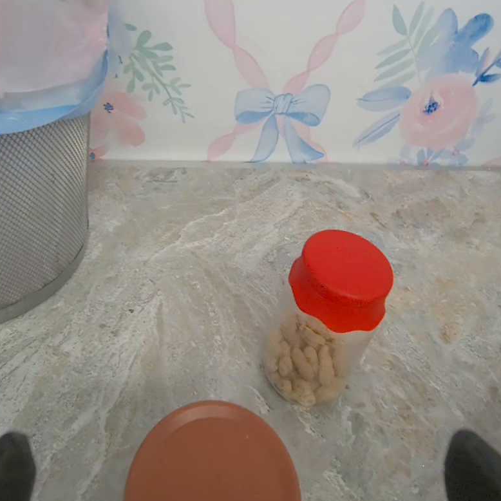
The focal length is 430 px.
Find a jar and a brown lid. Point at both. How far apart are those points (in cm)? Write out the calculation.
Jar: at (324, 322), depth ≈ 29.1 cm
Brown lid: at (212, 487), depth ≈ 20.0 cm
Offset across the image ≈ 8.4 cm
Depth offset = 29.1 - 20.0 = 9.1 cm
Straight-line distance = √(offset across the image² + depth offset²) = √(8.4² + 9.1²) = 12.4 cm
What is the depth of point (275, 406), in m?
0.353
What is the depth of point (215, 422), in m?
0.223
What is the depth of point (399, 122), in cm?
68.4
